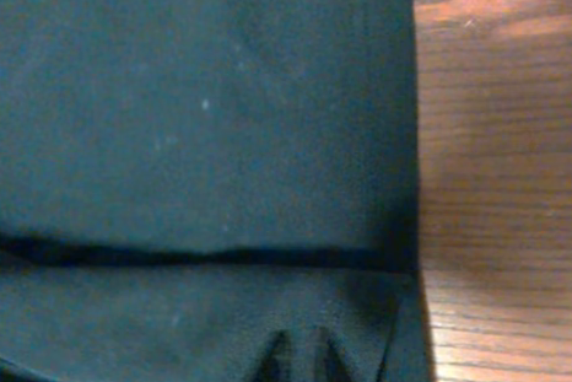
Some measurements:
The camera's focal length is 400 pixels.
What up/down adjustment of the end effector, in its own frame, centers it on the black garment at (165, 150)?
up by 1.0 in
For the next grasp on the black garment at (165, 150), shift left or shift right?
left
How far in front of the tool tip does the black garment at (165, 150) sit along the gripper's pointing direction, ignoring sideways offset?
approx. 3.6 in
